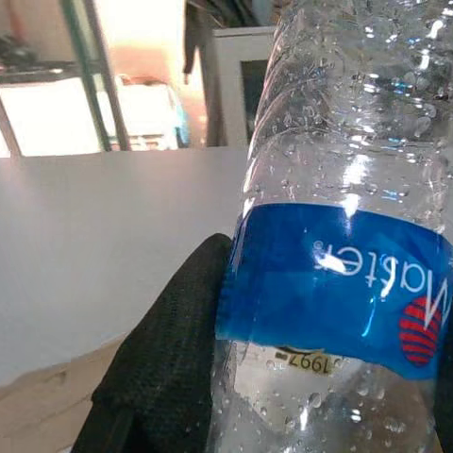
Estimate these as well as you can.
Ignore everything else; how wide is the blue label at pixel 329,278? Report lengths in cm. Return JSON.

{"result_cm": 2.4}

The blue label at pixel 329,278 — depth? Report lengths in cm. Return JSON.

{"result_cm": 6.4}

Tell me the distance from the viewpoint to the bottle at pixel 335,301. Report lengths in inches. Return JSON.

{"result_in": 2.5}

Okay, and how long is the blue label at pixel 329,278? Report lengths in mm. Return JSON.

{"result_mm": 42}

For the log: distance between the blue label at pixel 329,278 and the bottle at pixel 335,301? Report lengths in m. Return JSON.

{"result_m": 0.004}

